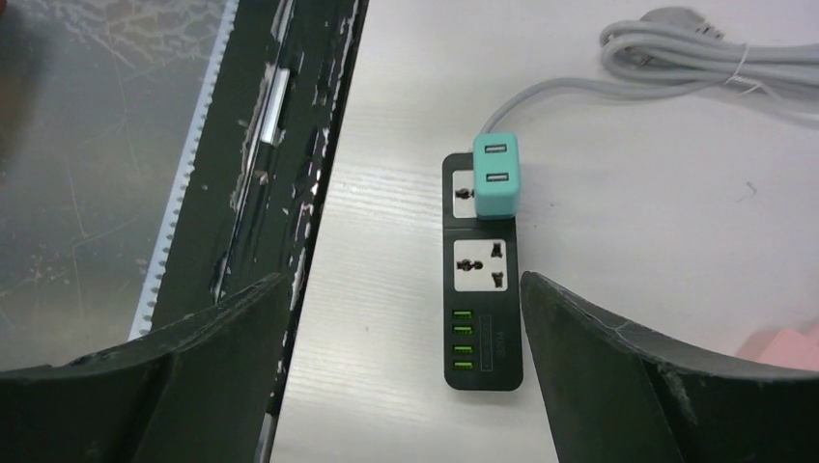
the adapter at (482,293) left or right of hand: right
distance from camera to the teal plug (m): 0.239
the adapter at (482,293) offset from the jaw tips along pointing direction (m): 0.058
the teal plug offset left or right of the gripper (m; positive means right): 0.052
